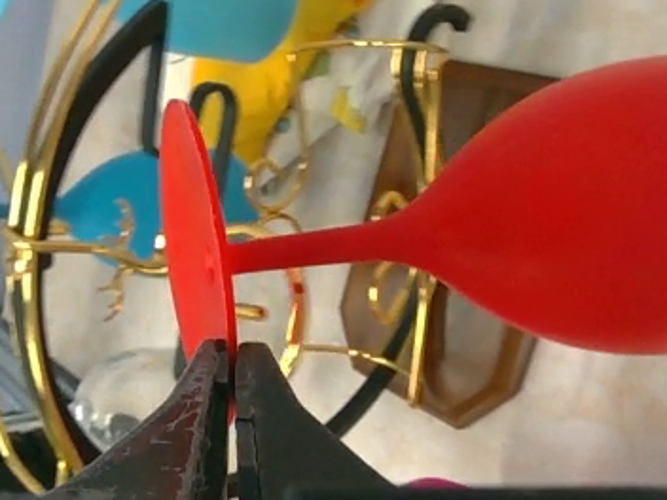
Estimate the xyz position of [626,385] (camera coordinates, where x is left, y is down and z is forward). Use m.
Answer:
(-0.155, 0.072, 0.413)

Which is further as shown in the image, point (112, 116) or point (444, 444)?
point (112, 116)

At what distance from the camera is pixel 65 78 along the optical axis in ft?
1.016

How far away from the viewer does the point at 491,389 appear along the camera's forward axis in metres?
0.451

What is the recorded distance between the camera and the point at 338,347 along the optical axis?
1.691ft

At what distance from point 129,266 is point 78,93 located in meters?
0.074

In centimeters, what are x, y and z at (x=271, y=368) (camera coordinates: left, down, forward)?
(1.0, 1.9, 12.2)

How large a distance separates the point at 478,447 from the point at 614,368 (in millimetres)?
99

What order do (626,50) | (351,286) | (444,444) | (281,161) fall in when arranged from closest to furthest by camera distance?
(626,50), (444,444), (351,286), (281,161)

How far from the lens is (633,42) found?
0.415 meters

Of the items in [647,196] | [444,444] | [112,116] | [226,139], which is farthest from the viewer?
[112,116]

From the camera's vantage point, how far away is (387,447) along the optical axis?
0.510 meters

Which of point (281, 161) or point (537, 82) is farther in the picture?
point (281, 161)

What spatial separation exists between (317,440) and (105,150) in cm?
70.3

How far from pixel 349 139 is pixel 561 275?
377 mm

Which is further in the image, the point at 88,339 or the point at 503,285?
the point at 88,339

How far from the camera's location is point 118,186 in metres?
0.303

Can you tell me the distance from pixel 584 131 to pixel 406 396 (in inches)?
13.29

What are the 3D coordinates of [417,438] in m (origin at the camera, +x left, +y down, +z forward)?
(-0.054, 0.123, 0.495)

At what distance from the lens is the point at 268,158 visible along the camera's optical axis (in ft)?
1.819

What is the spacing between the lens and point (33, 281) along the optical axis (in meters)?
0.266

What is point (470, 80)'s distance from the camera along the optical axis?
0.461m

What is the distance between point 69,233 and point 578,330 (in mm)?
201
